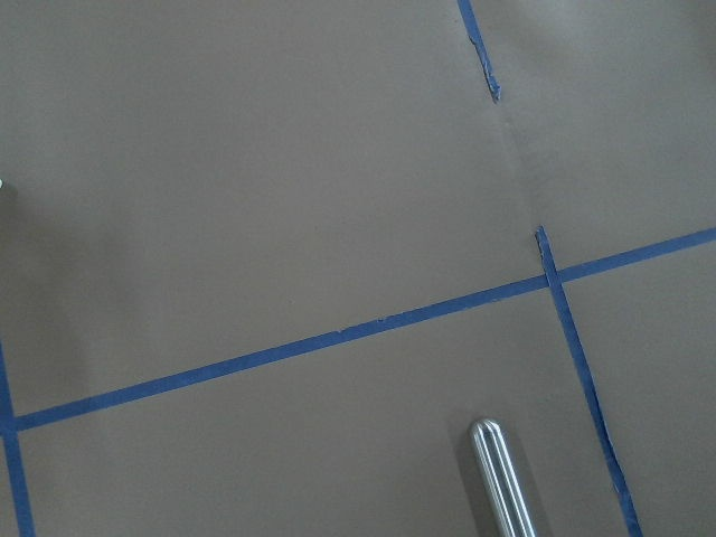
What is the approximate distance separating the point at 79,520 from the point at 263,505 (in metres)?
0.123

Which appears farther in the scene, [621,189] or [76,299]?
[621,189]

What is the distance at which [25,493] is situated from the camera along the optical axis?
0.349 m

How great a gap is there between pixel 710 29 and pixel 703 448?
343 millimetres

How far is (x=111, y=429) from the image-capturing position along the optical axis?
358 mm

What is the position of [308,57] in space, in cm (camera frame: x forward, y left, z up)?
(40.9, 4.0, 16.8)

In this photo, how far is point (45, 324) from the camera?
0.366 m

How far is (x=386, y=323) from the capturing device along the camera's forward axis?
382 millimetres

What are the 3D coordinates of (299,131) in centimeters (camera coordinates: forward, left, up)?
(39.9, 4.6, 10.8)

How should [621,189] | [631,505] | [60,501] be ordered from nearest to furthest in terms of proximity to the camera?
1. [60,501]
2. [631,505]
3. [621,189]

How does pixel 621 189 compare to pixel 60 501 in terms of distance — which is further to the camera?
pixel 621 189

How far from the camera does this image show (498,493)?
352 millimetres

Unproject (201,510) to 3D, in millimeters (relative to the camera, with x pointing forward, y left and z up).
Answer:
(354, 107, -163)

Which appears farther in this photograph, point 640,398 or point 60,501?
point 640,398

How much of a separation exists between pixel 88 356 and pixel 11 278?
80 millimetres

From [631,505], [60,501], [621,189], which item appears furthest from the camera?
[621,189]

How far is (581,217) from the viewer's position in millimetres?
403

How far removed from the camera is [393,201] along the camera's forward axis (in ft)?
1.298

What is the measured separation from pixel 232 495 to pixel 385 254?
0.200 m

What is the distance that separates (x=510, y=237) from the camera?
397mm

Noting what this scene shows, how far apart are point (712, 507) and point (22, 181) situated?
1.825 feet

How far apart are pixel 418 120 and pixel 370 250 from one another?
111 millimetres

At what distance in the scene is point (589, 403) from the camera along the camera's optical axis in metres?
0.382
